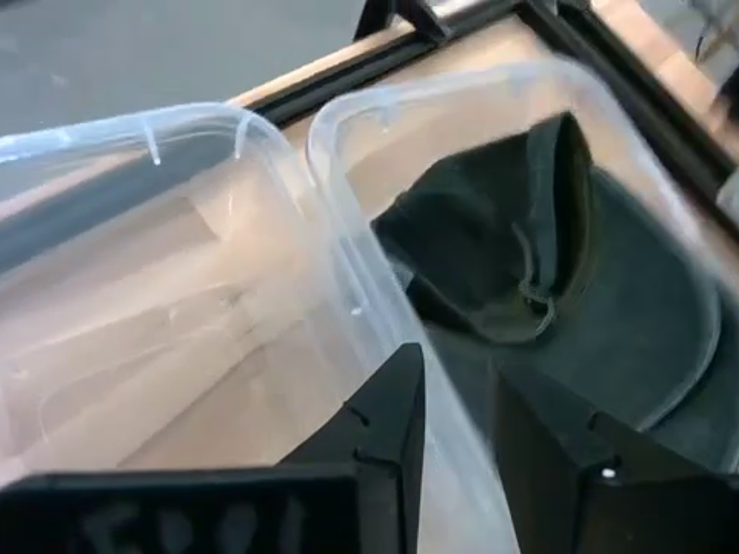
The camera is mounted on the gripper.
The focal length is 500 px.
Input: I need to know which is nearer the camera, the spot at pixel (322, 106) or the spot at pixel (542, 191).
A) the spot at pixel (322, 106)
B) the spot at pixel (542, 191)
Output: B) the spot at pixel (542, 191)
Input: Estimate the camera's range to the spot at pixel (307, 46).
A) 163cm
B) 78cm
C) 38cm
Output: A) 163cm
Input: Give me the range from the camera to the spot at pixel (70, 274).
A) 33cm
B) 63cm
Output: A) 33cm
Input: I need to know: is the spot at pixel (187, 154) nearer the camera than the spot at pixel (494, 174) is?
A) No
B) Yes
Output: A) No
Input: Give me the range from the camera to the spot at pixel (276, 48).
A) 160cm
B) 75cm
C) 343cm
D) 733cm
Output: A) 160cm
